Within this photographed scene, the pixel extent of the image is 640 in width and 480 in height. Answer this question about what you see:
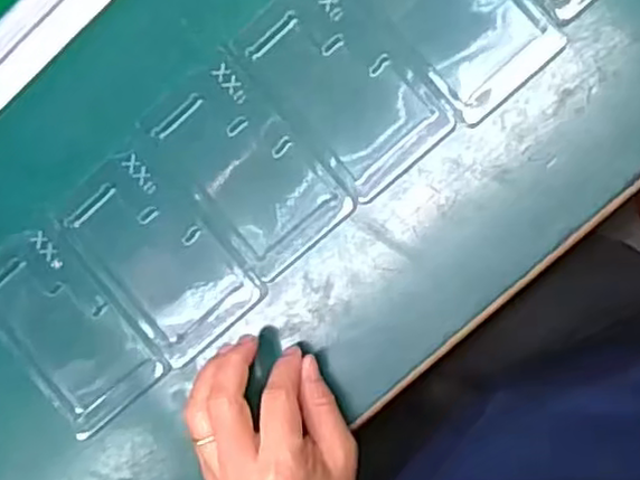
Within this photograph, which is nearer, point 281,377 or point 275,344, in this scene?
point 281,377

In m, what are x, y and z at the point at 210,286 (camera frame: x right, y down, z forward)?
(-0.067, 0.029, 0.465)

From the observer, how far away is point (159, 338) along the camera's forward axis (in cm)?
46.7

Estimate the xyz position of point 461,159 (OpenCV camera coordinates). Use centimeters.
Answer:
(8.4, -4.7, 44.5)

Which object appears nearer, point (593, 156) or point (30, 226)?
point (593, 156)

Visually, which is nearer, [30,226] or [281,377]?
[281,377]

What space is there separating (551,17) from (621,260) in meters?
0.209

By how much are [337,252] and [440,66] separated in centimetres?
12.5

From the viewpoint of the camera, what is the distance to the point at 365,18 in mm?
449

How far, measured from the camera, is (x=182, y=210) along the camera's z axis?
18.38 inches

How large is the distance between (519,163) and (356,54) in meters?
0.116

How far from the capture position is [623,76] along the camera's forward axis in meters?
0.428

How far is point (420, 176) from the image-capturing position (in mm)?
449

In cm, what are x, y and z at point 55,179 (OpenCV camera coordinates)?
(-16.6, -3.8, 48.0)

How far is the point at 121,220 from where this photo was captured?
47.0 cm

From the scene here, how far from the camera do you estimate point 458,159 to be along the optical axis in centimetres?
44.5

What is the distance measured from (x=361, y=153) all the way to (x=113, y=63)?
0.166m

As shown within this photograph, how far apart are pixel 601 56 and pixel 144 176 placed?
0.915 feet

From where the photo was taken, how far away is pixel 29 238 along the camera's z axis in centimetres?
47.6

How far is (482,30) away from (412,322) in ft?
0.578

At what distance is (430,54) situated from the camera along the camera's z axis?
446 millimetres
